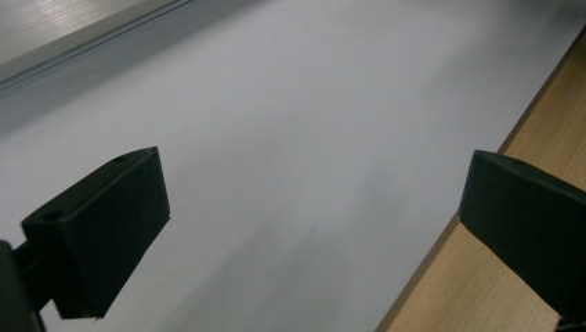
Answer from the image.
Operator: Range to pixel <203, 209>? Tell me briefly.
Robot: The distance between the lens and pixel <203, 209> is 14.4cm.
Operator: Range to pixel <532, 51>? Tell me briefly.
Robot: The distance between the lens and pixel <532, 51> is 21.6cm.
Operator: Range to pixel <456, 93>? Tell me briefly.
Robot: The distance between the lens and pixel <456, 93> is 19.1cm.
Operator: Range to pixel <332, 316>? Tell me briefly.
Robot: The distance between the lens and pixel <332, 316> is 11.9cm.
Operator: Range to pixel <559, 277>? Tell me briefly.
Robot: The distance between the lens and pixel <559, 277> is 6.3cm.
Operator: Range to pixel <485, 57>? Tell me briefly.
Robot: The distance between the lens and pixel <485, 57> is 21.2cm.
